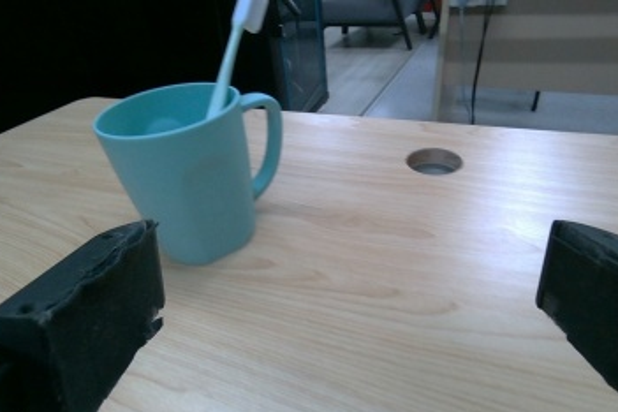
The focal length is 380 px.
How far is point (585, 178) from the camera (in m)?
0.306
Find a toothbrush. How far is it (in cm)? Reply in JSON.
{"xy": [242, 20], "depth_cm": 23.9}
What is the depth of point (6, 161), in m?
0.431
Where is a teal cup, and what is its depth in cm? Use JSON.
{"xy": [176, 152], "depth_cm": 20.1}
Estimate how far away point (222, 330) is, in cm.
21.7
